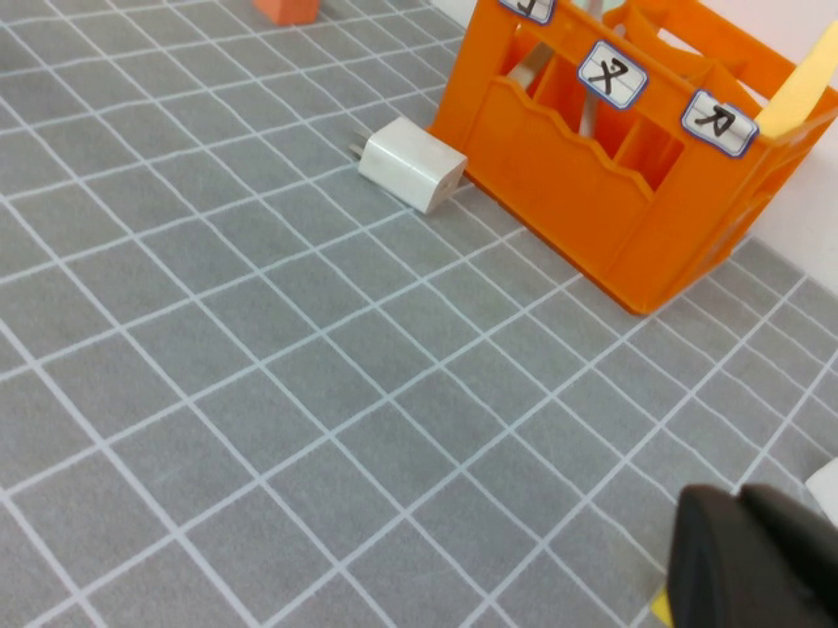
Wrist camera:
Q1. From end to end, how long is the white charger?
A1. close to 2.4 inches

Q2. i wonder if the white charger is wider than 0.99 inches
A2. yes

